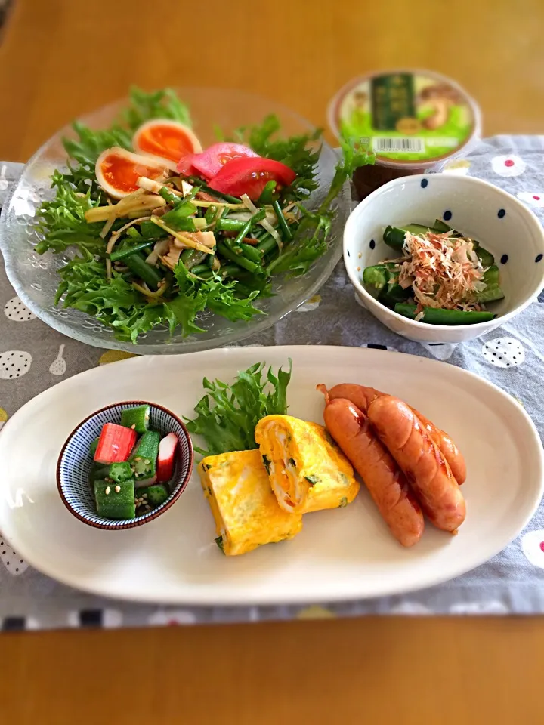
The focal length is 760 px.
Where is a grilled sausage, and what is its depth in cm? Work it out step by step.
Position in the image: (376, 470)
Endpoints: (323, 386), (418, 540)
Span in pixels = √((418 - 323)² + (540 - 386)²) = 181 px
Physical span ≈ 8.5 cm
Distance from the camera = focal length · physical span / span in pixels = 760 · 8.5 / 181 = 35.7 cm
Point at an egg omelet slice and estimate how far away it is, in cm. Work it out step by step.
Position in the image: (244, 502)
Endpoints: (215, 455), (269, 543)
Span in pixels = √((269 - 215)² + (543 - 455)²) = 103 px
Physical span ≈ 4.7 cm
Distance from the camera = focal length · physical span / span in pixels = 760 · 4.7 / 103 = 34.7 cm
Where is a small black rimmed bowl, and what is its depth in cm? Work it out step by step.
Position in the image: (84, 462)
Endpoints: (58, 489), (187, 432)
Span in pixels = √((187 - 58)² + (489 - 432)²) = 141 px
Physical span ≈ 6.7 cm
Distance from the camera = focal length · physical span / span in pixels = 760 · 6.7 / 141 = 36.1 cm
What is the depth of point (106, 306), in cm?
41.0
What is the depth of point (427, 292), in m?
0.405
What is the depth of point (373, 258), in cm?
43.2
